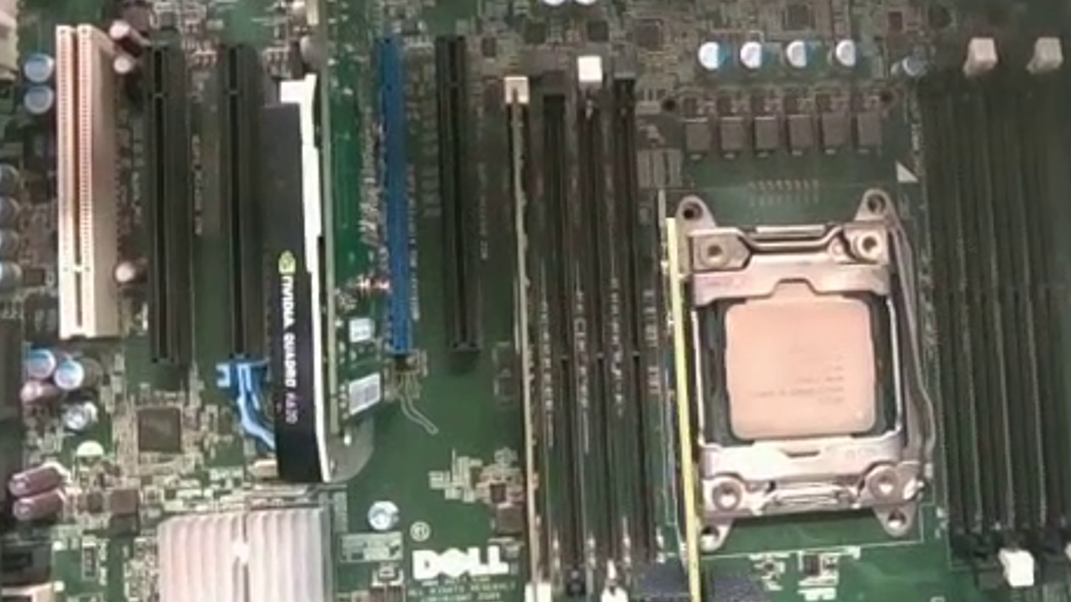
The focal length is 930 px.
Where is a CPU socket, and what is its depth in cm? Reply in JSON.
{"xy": [814, 411], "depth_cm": 26.8}
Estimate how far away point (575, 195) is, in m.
0.27
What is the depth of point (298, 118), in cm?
20.1
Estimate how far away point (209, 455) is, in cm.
26.1
